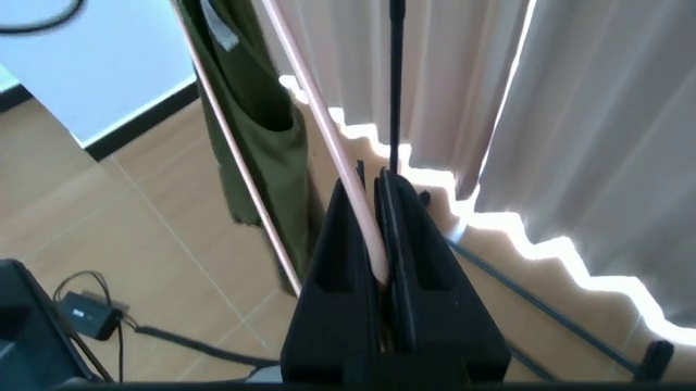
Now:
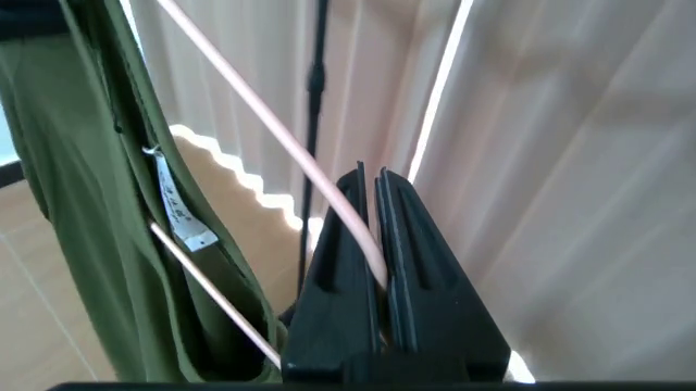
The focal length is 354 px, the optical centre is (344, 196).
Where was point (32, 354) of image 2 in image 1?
[173, 278]
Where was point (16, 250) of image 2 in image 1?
[146, 196]
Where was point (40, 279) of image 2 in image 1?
[168, 219]
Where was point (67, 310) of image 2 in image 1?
[192, 243]
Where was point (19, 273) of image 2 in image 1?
[151, 214]
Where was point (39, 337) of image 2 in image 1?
[176, 265]
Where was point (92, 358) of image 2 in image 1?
[218, 282]
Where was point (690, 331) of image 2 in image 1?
out of view
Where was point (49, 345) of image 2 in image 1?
[184, 272]
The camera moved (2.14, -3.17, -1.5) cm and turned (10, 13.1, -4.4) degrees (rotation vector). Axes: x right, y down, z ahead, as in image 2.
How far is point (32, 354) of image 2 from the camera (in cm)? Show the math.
Same point in image 1: (173, 278)
Lens distortion: small
Corrected for the turn = (173, 278) rotated by (-10, -13.1, 4.4) degrees = (33, 346)
Parallax in y = 346 − 354 = -8 px, too small to triangulate
Estimated depth ≈ 98.4 cm
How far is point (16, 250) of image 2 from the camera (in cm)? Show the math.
Same point in image 1: (146, 196)
Lens distortion: small
Corrected for the turn = (146, 196) rotated by (-10, -13.1, 4.4) degrees = (16, 242)
Parallax in y = 242 − 250 = -8 px, too small to triangulate
Estimated depth ≈ 119.4 cm
